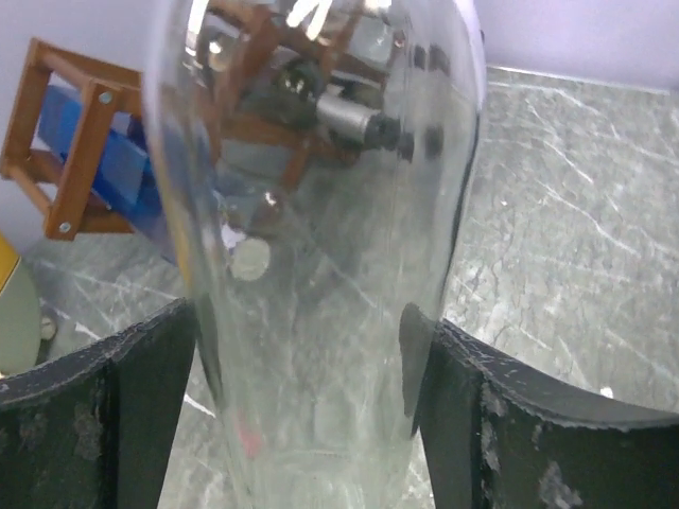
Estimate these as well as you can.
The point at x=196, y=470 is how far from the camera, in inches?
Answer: 14.4 in
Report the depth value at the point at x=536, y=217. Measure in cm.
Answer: 48.6 cm
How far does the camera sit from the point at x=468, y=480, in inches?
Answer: 3.6 in
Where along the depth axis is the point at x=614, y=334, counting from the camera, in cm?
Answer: 39.6 cm
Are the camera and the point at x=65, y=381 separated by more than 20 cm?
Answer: no
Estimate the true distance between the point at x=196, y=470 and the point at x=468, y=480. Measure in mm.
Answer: 335 mm
